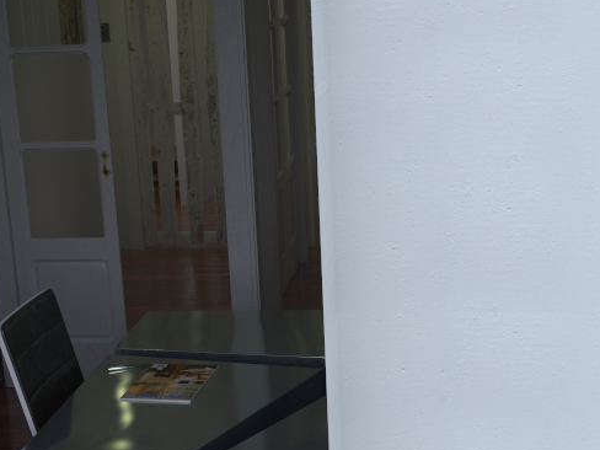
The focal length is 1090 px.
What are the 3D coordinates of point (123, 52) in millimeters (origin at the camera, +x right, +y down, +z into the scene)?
(-1241, -1214, 7709)

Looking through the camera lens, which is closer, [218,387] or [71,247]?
[218,387]

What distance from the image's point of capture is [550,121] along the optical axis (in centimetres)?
183

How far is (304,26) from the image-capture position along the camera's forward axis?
7.52m

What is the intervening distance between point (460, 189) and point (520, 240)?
0.14m

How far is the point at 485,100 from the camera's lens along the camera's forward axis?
1841 millimetres

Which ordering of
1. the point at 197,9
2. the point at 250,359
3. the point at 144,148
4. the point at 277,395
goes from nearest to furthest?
the point at 277,395 < the point at 250,359 < the point at 144,148 < the point at 197,9

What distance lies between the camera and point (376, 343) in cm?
196

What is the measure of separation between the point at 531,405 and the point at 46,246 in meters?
3.53

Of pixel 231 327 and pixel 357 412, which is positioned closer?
pixel 357 412

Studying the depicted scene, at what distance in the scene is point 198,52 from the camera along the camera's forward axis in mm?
9614

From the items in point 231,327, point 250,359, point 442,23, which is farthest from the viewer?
point 231,327

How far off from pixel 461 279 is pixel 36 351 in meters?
1.79

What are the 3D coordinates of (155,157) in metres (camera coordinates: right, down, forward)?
(-1.41, -0.65, 10.65)

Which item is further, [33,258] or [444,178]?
[33,258]

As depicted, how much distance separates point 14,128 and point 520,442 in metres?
3.57

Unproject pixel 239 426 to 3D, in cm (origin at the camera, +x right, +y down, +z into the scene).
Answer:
(-17, 56, 301)

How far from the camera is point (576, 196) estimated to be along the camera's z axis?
1.86 meters

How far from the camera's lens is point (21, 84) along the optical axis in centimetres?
495

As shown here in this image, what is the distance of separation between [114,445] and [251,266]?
7.02 feet

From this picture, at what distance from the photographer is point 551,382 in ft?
6.34

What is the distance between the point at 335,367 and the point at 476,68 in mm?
566

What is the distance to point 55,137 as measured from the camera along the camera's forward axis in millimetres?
4983
